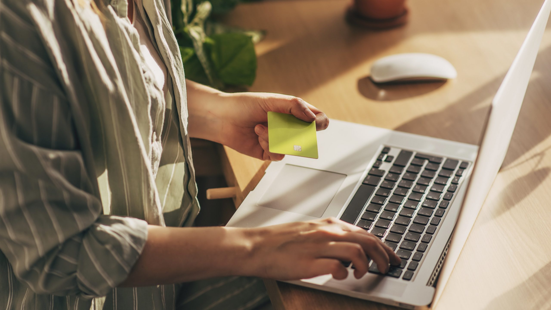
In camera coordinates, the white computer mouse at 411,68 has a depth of 38.1 inches.
